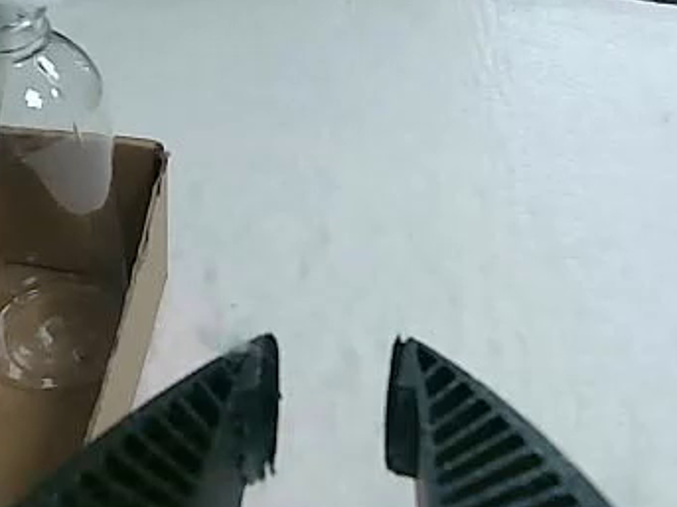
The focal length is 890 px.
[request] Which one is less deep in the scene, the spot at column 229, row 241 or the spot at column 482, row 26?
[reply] The spot at column 229, row 241.
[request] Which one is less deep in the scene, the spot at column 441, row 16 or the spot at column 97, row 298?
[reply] The spot at column 97, row 298.
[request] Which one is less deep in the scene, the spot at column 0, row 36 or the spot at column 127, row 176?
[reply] The spot at column 0, row 36.
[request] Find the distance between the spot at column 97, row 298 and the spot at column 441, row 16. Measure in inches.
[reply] 12.5 inches.
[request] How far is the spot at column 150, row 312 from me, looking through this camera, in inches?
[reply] 12.4 inches.
